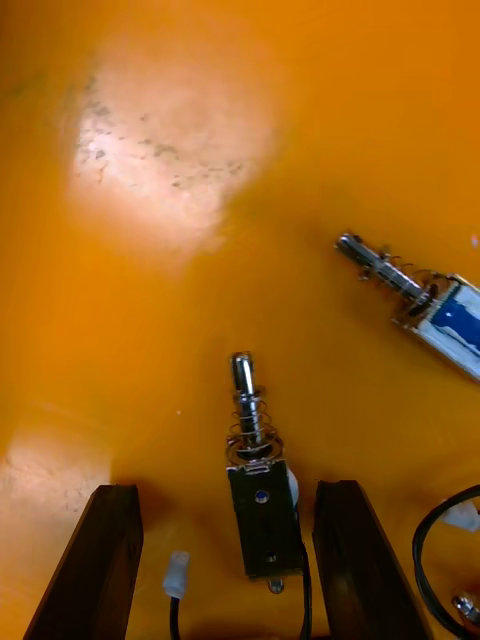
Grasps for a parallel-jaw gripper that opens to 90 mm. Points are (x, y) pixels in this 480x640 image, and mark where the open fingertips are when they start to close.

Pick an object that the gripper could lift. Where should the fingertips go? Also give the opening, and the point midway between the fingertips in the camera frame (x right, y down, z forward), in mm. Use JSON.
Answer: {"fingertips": [[192, 506], [343, 485]], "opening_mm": 39, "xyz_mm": [9, 47, 100]}

